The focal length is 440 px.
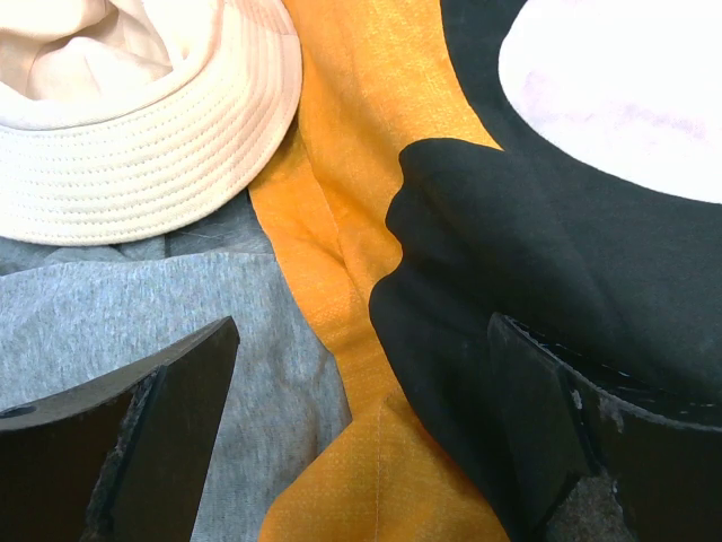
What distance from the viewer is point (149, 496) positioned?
0.295 feet

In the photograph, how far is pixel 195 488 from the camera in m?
0.114

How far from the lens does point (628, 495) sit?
0.233 feet

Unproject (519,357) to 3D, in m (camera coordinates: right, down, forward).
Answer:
(0.042, 0.023, 0.122)

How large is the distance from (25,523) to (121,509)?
20 mm

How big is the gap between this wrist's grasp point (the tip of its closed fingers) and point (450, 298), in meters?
0.032

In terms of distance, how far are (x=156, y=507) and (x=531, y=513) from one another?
0.090 metres

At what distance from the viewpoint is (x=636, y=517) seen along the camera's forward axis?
0.227 feet

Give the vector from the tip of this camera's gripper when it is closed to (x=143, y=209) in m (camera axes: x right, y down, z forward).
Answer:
(-0.107, -0.049, 0.065)

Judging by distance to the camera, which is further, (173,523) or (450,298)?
(450,298)

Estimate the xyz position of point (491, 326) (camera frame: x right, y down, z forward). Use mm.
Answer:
(39, 17, 139)

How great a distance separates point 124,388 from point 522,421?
97mm

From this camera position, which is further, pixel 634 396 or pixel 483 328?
pixel 483 328

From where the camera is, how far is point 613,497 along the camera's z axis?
7.5cm

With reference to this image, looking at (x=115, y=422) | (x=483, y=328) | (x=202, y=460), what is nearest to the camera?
(x=115, y=422)

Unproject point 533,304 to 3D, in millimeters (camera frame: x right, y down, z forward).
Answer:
(45, 8, 119)

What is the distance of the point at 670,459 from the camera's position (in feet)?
0.201

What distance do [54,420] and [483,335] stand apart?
0.379ft

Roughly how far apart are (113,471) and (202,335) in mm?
49

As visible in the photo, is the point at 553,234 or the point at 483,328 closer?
the point at 553,234

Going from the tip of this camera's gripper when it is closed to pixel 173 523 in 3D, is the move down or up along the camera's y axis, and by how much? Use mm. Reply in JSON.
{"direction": "down", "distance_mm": 39}

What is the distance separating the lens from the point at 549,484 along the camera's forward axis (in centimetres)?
10.1

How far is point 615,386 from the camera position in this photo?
0.092m

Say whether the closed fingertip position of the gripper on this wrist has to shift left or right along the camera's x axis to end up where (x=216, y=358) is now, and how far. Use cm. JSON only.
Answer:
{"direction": "left", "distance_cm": 4.2}

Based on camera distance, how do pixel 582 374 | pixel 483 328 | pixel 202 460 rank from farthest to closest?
1. pixel 483 328
2. pixel 202 460
3. pixel 582 374

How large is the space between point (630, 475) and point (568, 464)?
0.075 ft

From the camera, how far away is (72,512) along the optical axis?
0.069 m
